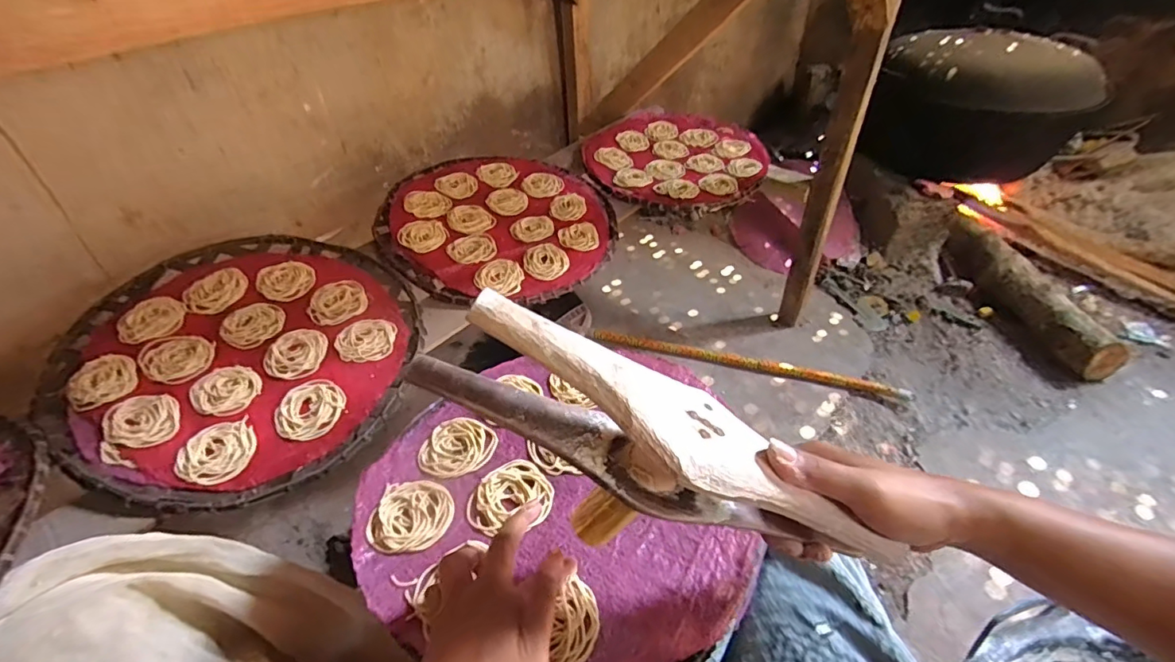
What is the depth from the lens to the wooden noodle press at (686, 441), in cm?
31.6
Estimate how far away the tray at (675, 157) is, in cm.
103.1
